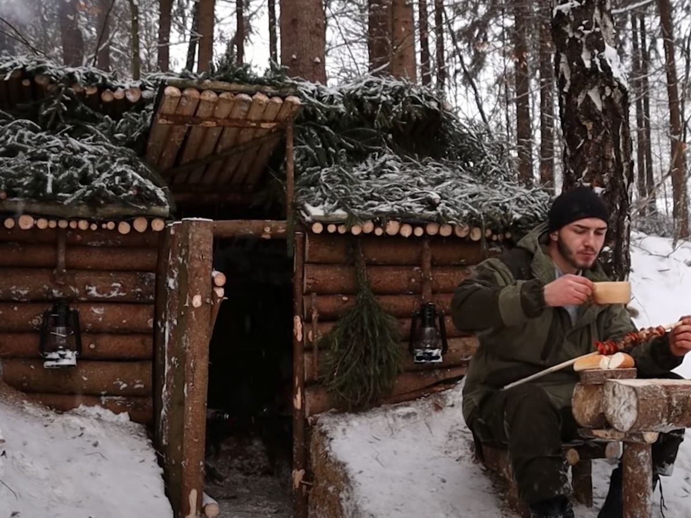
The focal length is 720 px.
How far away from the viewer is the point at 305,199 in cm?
547

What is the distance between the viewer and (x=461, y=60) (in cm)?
1183

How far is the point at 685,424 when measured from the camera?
9.75ft

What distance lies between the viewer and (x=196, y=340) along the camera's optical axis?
4865 millimetres

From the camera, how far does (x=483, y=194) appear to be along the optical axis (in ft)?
19.3

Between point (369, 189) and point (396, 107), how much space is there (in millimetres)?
1141

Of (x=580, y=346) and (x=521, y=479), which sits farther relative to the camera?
(x=580, y=346)

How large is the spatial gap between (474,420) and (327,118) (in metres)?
3.22

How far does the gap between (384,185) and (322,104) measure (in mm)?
981

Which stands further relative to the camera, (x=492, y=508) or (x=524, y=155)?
(x=524, y=155)

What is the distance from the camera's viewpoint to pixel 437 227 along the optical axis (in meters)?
5.54

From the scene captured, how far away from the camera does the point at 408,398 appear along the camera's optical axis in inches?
224

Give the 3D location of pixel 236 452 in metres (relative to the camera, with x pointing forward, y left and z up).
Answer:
(7.36, 1.13, -2.00)

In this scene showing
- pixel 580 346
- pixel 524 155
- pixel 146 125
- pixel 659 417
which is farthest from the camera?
pixel 524 155

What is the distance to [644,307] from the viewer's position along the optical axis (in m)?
6.88

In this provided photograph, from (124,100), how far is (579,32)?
3.74 meters

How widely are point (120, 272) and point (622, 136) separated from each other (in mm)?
3899

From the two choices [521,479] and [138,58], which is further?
[138,58]

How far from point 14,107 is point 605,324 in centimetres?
498

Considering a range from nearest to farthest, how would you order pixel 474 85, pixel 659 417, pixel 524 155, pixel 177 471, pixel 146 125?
1. pixel 659 417
2. pixel 177 471
3. pixel 146 125
4. pixel 524 155
5. pixel 474 85

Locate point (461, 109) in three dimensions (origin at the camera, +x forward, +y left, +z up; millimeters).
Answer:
(7053, -1135, 1466)

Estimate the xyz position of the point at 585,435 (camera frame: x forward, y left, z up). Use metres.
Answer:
(3.31, -1.10, -0.81)

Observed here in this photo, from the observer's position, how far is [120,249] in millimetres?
5539
